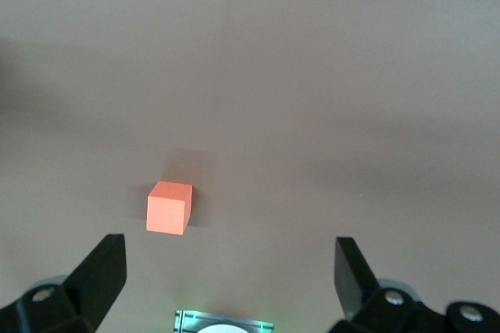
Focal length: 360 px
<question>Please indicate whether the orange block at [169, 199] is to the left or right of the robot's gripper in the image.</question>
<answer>Left.</answer>
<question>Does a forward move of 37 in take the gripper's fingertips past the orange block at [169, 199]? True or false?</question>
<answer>True.</answer>
